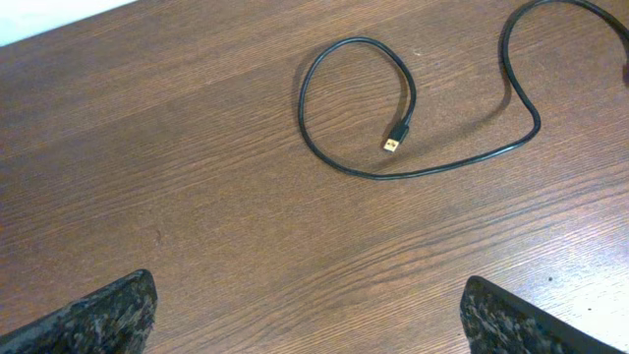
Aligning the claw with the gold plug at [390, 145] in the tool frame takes 3.1 in right and 1.7 in down.
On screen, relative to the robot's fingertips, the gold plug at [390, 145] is higher.
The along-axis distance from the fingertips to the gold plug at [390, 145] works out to 9.6 in.
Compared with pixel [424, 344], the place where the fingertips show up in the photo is higher.
